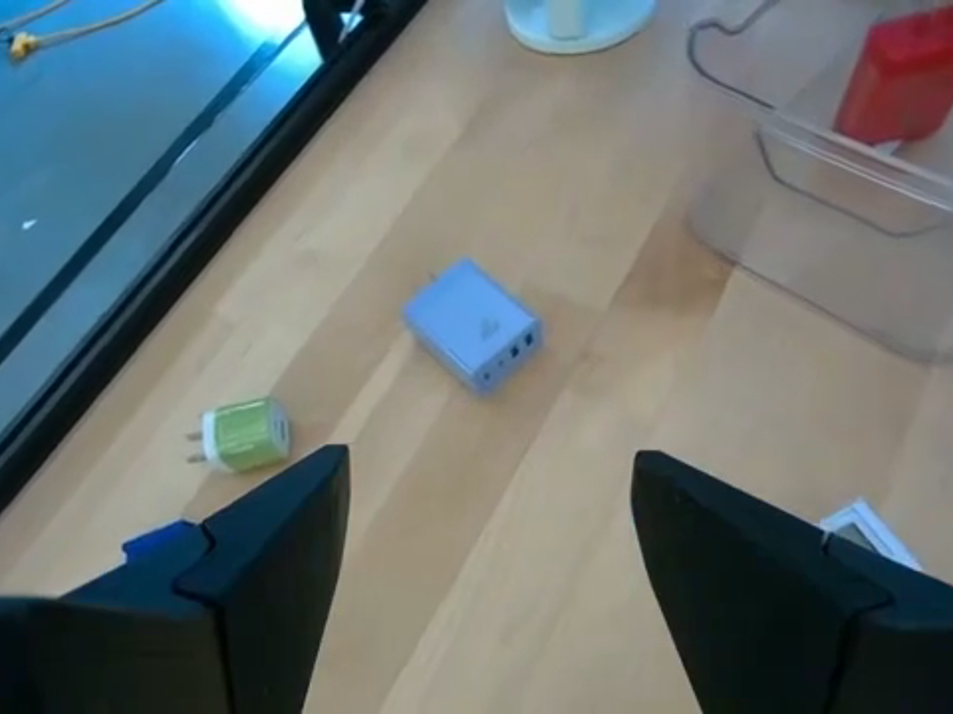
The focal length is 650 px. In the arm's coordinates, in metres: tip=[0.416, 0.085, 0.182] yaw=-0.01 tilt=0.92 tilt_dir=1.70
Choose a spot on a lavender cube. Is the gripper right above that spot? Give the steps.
Lavender cube: pixel (471, 326)
Spot straight below the gripper: (540, 644)
Offset right in the picture ≈ -0.018 m
Offset up in the picture ≈ 0.141 m
Picture right, in the arm's axes = (cos(yaw), sin(yaw)) = (cos(-0.01), sin(-0.01)) = (1.000, -0.010)
Picture up, in the arm's axes = (-sin(yaw), cos(yaw)) = (0.010, 1.000)
Move = offset right * picture right + offset up * picture up = -0.018 * (1.000, -0.010) + 0.141 * (0.010, 1.000) = (-0.017, 0.141) m
New position = tip + move = (0.416, 0.085) + (-0.017, 0.141) = (0.399, 0.226) m
Length of the move = sqrt((-0.017)^2 + 0.141^2) = 0.142 m
Lined up (within 0.02 m)? 0.142 >= 0.02, so no
